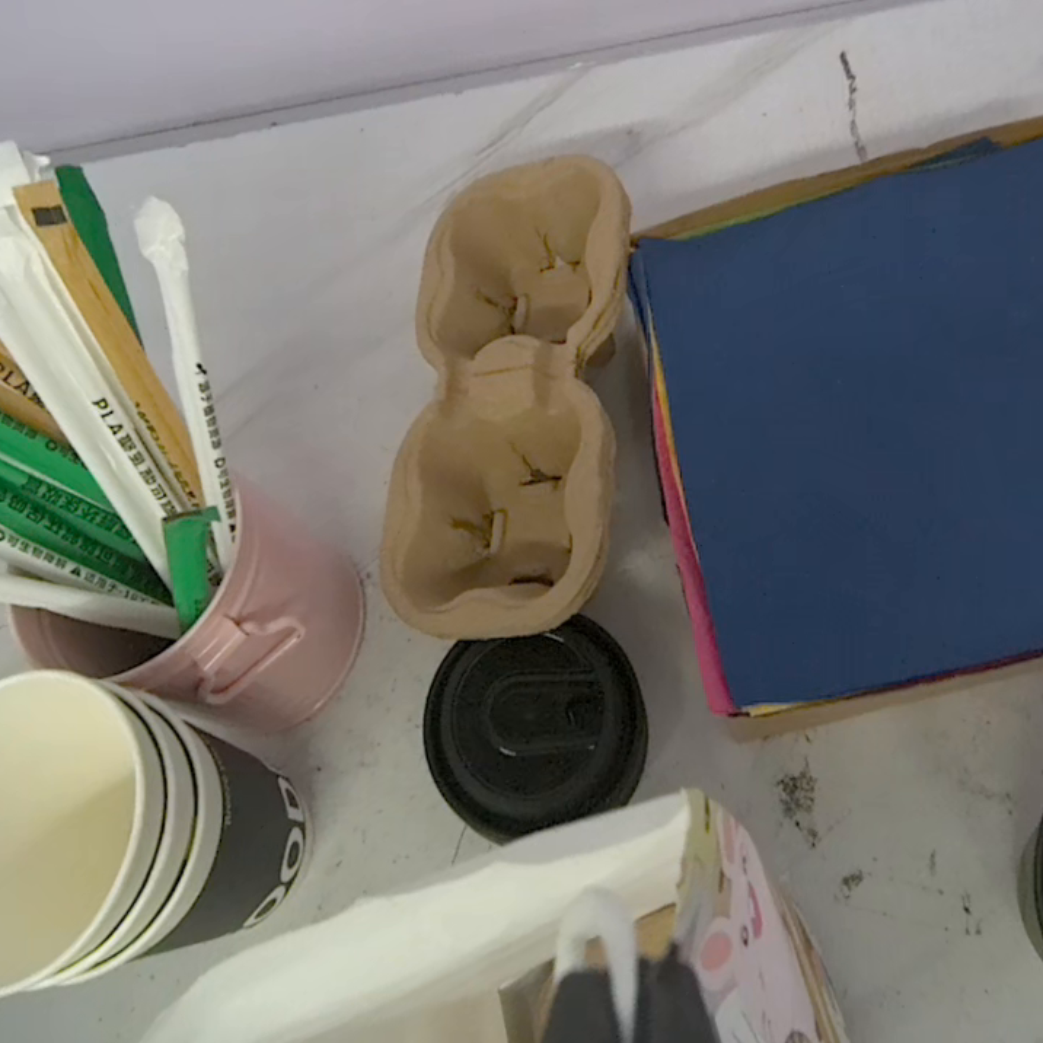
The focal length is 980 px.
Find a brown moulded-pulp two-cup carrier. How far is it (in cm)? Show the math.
Pixel: (503, 474)
Endpoints: (481, 638), (545, 162)
Size in the image = sqrt((545 - 481)^2 + (638 - 162)^2) = 480 px
Real size: about 21.0 cm
Depth = focal length * real size / size in the image = 980 * 21.0 / 480 = 42.9 cm
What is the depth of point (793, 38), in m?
0.540
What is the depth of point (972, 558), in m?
0.369
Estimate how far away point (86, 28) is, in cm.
55.0
